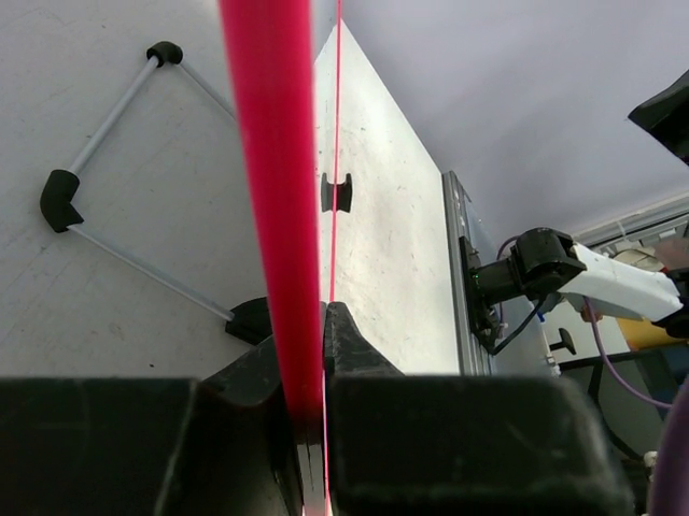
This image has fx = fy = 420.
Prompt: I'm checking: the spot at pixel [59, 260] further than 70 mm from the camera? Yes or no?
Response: yes

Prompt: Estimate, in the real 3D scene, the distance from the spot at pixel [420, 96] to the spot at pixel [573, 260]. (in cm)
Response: 38.2 cm

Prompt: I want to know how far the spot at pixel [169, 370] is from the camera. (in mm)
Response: 185 mm

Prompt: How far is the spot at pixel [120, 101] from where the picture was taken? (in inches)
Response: 8.5 in

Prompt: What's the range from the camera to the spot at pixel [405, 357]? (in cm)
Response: 38.3 cm

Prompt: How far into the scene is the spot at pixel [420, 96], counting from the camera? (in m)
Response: 0.745 m

